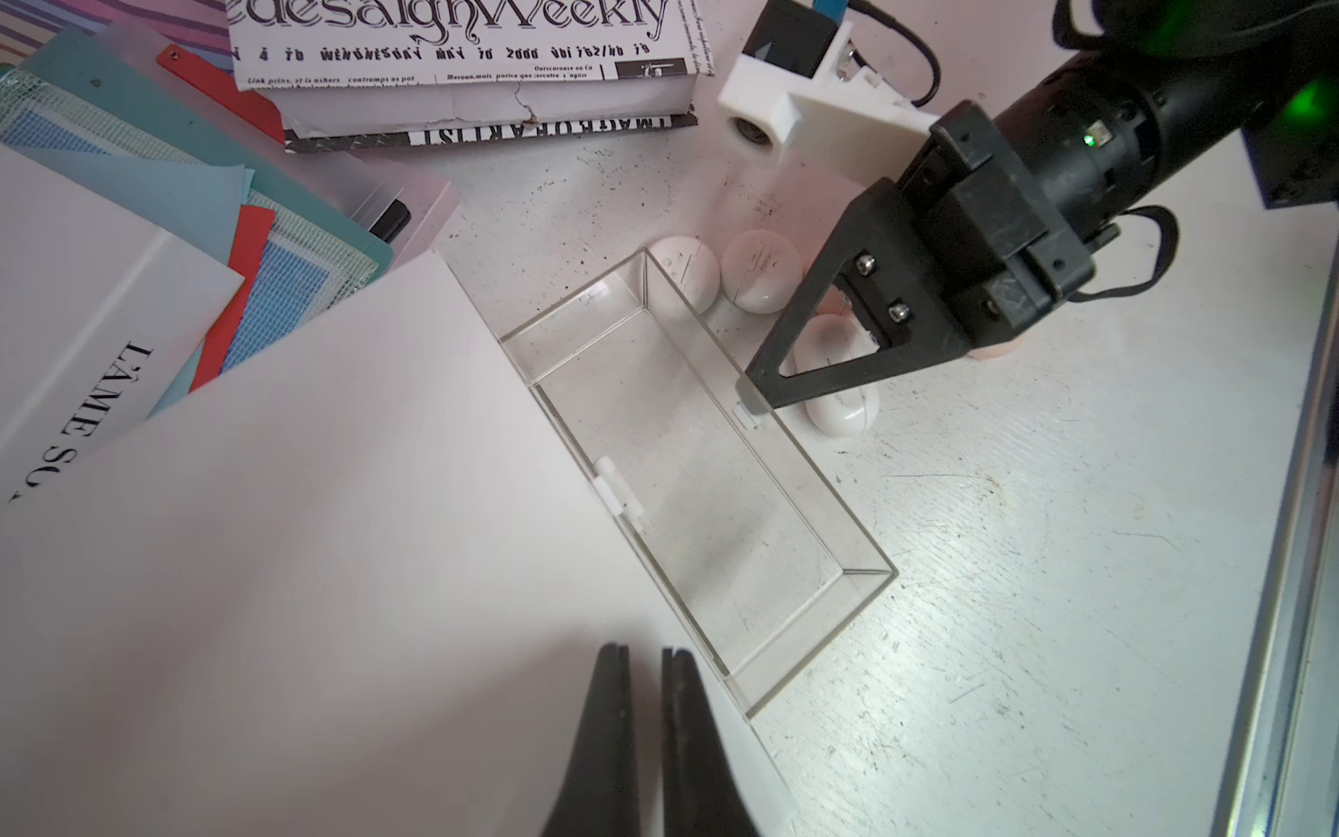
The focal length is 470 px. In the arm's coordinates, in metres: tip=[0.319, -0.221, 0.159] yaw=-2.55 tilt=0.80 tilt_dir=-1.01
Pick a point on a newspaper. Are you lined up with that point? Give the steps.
Newspaper: pixel (300, 42)
Where the gripper would land if lowered vertically: (665, 620)
Error right in the picture: about -0.184 m
Error up in the picture: about 0.259 m
Picture right, in the arm's axes = (cos(yaw), sin(yaw)) = (cos(-2.55), sin(-2.55)) = (-0.830, -0.558)
Picture up, in the arm's axes = (-sin(yaw), cos(yaw)) = (0.558, -0.830)
Move = error right * picture right + error up * picture up = -0.184 * (-0.830, -0.558) + 0.259 * (0.558, -0.830) = (0.297, -0.112) m
New position = tip + move = (0.319, -0.221) + (0.297, -0.112) = (0.616, -0.333) m
Length of the move = sqrt(0.297^2 + (-0.112)^2) = 0.317 m
Lined up (within 0.02 m)? 0.317 >= 0.02, so no
